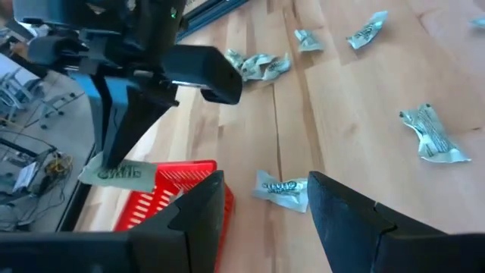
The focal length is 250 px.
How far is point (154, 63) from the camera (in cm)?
18.9
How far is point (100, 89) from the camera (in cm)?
18.9
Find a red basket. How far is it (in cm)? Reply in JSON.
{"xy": [179, 175], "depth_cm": 27.4}
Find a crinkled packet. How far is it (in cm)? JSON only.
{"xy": [438, 150], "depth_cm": 18.6}
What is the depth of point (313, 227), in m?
0.210
